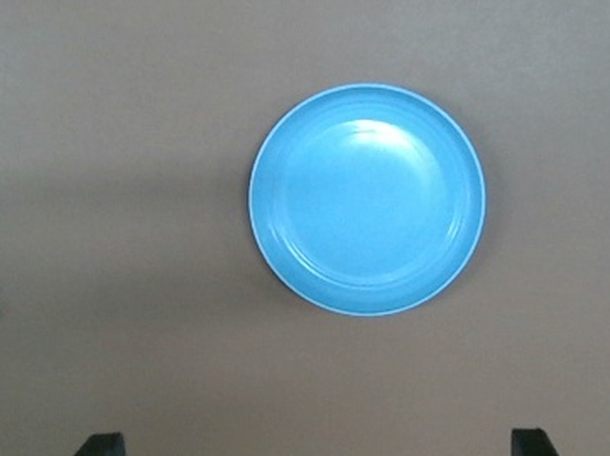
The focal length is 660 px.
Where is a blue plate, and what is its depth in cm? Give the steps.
Position in the image: (365, 198)
Opposite edges: (249, 200), (484, 200)
Size in pixels = 484 - 249 = 235 px
True size ≈ 19.7 cm
Depth = focal length * true size / size in pixels = 660 * 19.7 / 235 = 55.3 cm
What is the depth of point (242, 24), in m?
0.549
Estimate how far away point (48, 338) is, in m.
0.595
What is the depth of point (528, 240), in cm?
57.2
